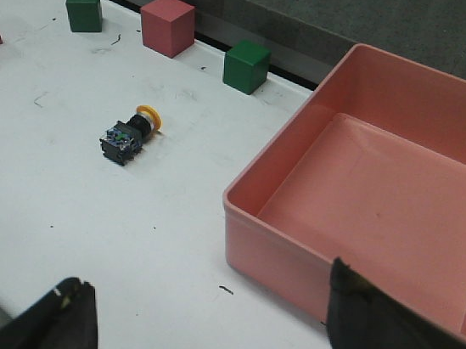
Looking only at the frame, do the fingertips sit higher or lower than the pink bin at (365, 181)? Lower.
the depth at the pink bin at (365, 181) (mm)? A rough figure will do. About 506 mm.
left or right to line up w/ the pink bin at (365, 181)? Right.
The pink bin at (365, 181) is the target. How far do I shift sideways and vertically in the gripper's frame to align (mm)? 192 mm to the right and 96 mm down.
